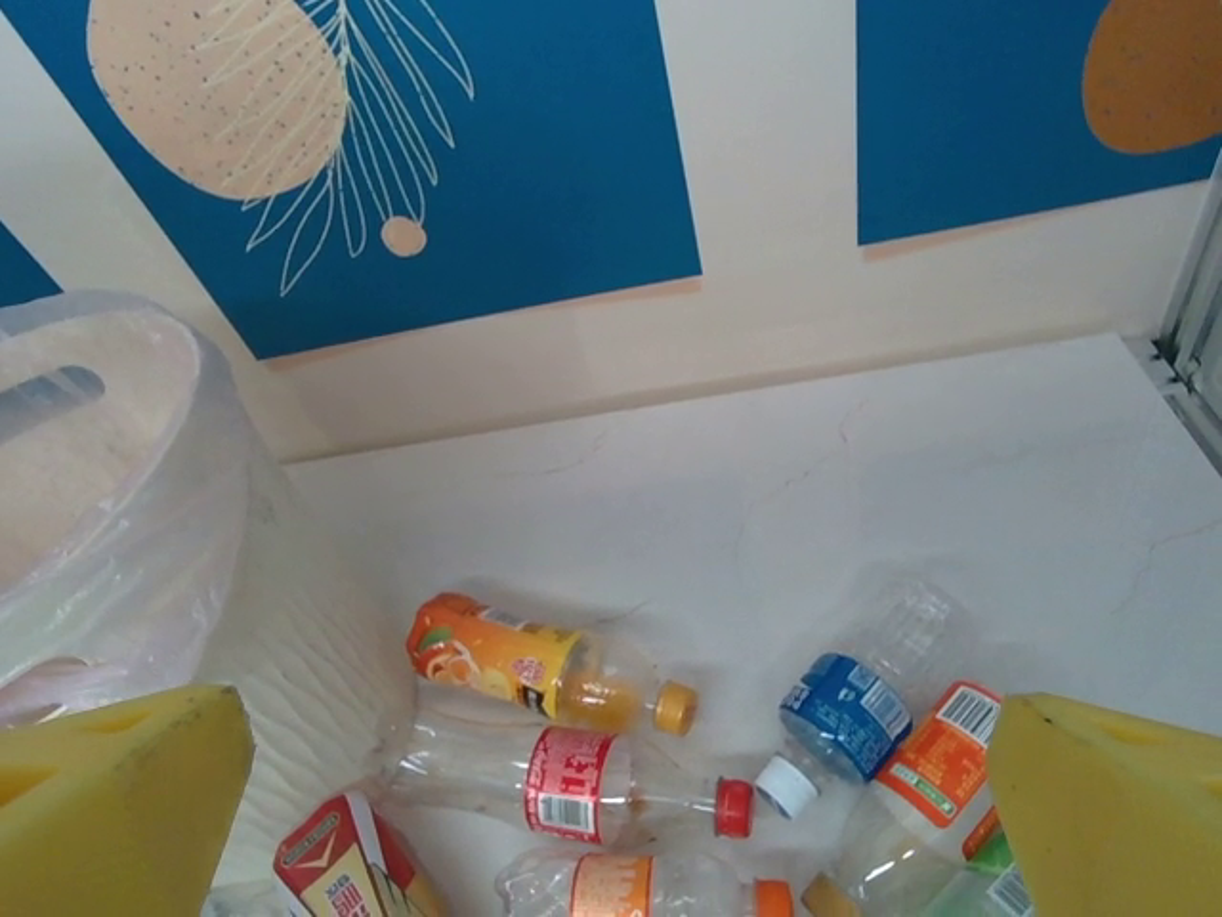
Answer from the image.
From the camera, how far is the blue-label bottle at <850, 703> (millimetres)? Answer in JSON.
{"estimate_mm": 414}
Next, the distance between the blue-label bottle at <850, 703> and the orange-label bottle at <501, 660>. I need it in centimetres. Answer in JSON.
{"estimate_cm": 22.1}
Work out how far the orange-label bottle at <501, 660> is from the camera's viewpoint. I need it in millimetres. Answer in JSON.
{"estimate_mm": 496}
